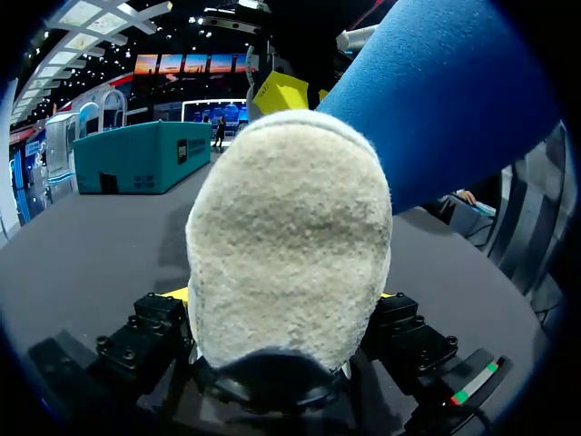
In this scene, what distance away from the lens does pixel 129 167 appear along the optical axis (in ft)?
0.914

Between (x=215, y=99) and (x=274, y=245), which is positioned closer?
(x=274, y=245)

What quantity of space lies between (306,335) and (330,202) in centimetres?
3.5

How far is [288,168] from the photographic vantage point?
4.1cm

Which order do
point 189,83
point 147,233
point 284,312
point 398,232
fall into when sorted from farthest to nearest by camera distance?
point 189,83 > point 398,232 > point 147,233 > point 284,312

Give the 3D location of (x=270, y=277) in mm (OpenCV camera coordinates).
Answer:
(-3, 14, 44)

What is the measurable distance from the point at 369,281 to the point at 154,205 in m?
0.331

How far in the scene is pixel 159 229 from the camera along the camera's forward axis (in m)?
0.208

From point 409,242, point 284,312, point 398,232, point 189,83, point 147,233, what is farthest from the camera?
point 189,83

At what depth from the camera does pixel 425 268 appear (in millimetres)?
184

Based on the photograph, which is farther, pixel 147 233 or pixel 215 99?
pixel 215 99

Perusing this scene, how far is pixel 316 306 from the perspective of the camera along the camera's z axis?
44 mm

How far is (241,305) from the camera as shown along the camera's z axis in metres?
0.044

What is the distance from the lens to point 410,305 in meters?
0.062

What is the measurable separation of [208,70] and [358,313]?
579.1 centimetres

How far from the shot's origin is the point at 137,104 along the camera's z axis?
3.543 meters

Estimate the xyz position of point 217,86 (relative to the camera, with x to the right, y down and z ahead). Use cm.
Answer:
(-178.9, -348.3, 403.2)

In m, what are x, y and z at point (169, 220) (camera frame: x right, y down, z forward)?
(-0.161, 0.004, 0.234)

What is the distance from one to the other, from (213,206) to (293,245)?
21mm

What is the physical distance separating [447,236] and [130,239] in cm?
50.9

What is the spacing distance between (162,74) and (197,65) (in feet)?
3.524

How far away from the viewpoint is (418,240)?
0.250m

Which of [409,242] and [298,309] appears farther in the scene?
[409,242]
